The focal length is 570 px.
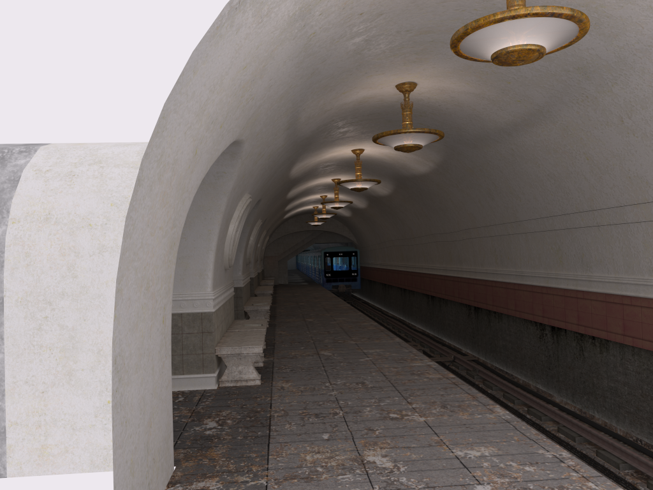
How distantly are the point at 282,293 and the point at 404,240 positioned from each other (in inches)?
275

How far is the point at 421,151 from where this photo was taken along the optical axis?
11.9 meters

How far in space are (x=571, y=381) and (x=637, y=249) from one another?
306 cm

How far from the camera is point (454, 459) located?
4.47 m

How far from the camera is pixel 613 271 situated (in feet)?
26.3

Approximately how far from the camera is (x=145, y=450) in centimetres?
354

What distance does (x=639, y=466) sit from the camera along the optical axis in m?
6.58

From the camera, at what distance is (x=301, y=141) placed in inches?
375

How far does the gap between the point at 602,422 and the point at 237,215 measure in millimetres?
6262

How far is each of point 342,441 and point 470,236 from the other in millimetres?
9372

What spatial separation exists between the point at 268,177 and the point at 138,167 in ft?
17.3

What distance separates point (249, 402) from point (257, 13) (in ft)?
14.4

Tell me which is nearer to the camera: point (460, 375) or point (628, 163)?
point (628, 163)

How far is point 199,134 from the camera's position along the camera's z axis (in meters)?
3.95

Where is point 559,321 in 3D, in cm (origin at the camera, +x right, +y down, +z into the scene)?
(397, 131, 963)

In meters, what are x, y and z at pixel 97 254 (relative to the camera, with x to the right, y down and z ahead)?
(-1.82, 0.08, 4.51)

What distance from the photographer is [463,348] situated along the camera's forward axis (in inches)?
593

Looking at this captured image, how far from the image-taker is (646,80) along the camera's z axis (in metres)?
5.73

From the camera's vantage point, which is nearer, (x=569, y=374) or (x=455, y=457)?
(x=455, y=457)

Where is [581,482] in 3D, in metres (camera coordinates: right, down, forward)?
(1.79, 1.66, 3.97)

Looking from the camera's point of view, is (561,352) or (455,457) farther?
(561,352)

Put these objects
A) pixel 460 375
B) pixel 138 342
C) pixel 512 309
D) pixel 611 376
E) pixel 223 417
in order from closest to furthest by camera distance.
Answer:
1. pixel 138 342
2. pixel 223 417
3. pixel 611 376
4. pixel 512 309
5. pixel 460 375

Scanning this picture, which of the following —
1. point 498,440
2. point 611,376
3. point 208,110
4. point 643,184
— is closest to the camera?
point 208,110
